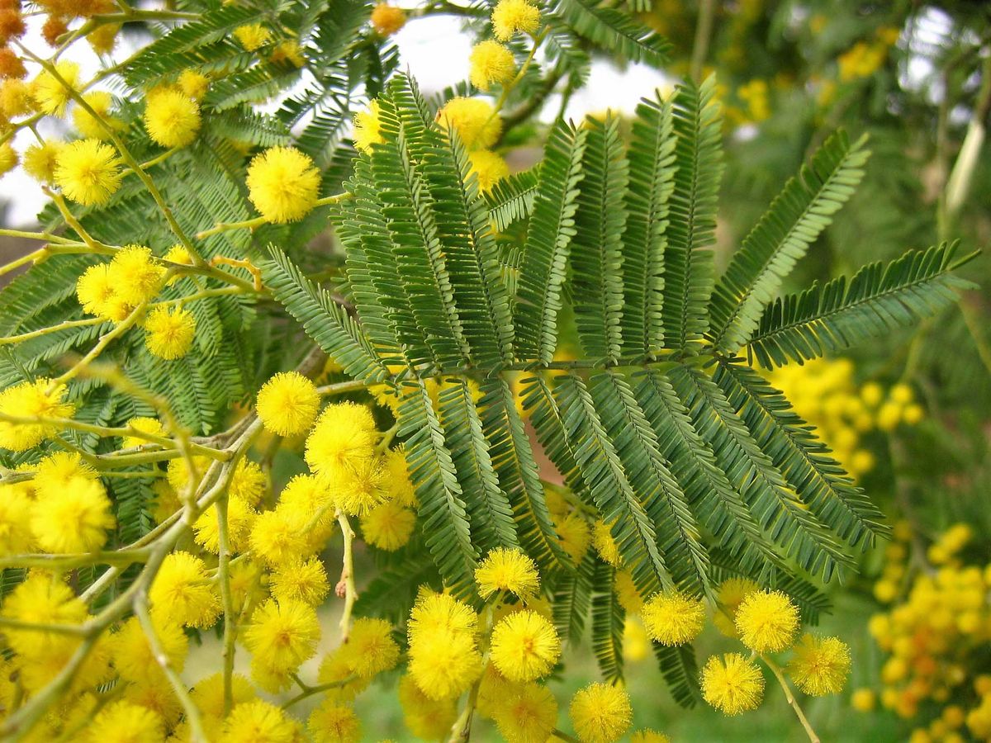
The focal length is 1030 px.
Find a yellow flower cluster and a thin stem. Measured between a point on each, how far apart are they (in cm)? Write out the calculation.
Yellow flower cluster: pixel (846, 406), depth ≈ 31.7 cm
Thin stem: pixel (227, 599), depth ≈ 15.2 cm
Offset across the image ≈ 14.9 cm
Depth offset = 31.7 - 15.2 = 16.5 cm
Distance = √(offset across the image² + depth offset²) = √(14.9² + 16.5²) = 22.2 cm
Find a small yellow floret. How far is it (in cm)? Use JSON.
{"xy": [73, 518], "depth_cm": 14.0}
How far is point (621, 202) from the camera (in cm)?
16.5
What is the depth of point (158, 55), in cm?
19.7
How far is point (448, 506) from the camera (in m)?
0.165
